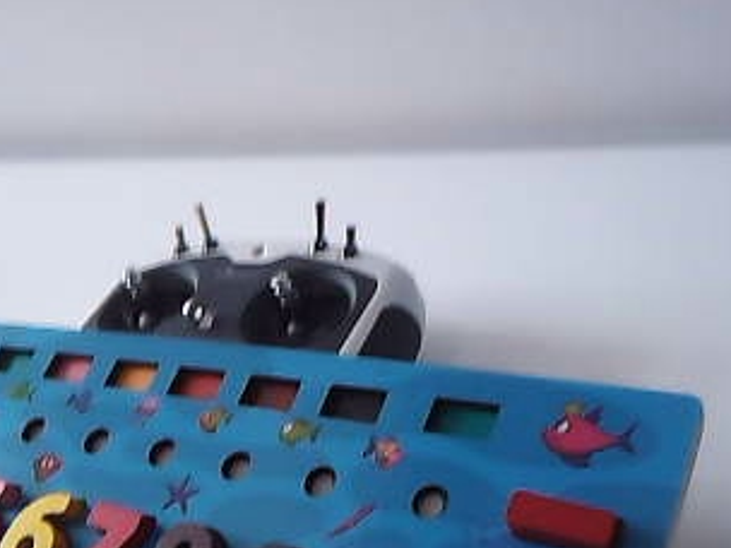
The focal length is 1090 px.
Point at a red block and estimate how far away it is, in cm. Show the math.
Pixel: (544, 520)
Edges: (508, 511), (619, 535)
Apparent size = √((619 − 508)² + (535 − 511)²) = 114 px
Real size ≈ 3.4 cm
Depth = focal length × real size ÷ apparent size = 1090 × 3.4 ÷ 114 = 32.5 cm
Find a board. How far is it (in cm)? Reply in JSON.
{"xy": [1, 520], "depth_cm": 42.6}
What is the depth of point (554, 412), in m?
0.376
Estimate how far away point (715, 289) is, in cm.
51.3
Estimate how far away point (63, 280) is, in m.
0.693
